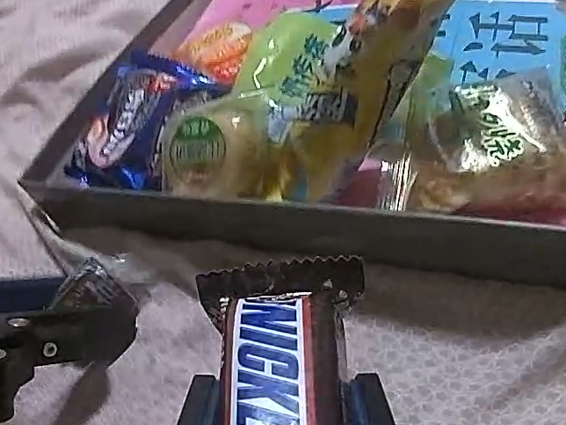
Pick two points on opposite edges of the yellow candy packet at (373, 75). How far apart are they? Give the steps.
Actual size: about 2.9 cm
Endpoints: (326, 45), (403, 94)
Size in pixels = sqrt((403 - 326)^2 + (94 - 45)^2) = 91 px
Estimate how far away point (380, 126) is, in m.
0.170
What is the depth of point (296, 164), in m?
0.179
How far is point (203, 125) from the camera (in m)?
0.189
